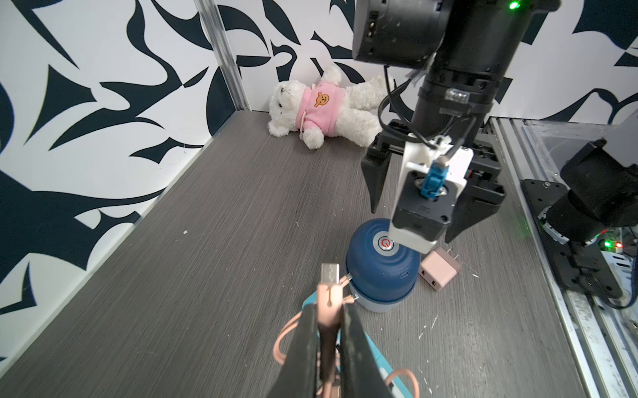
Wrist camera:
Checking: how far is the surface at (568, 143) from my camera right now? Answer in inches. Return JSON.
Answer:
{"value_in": 19.7}
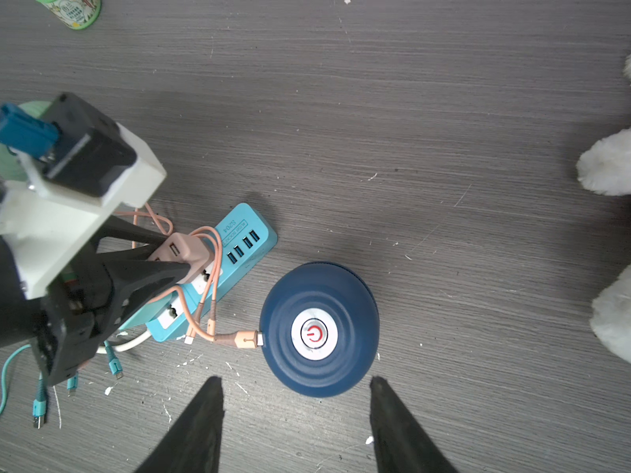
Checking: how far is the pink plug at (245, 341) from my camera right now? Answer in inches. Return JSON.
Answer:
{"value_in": 6.9}
